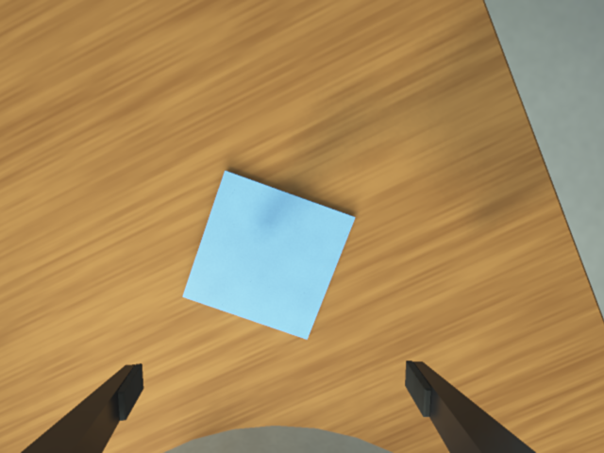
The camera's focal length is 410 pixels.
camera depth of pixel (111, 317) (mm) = 224
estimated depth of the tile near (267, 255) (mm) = 219
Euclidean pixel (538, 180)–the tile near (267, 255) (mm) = 148
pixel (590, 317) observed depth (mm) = 240
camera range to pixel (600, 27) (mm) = 1144
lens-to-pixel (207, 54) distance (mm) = 205
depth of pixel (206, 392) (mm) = 234
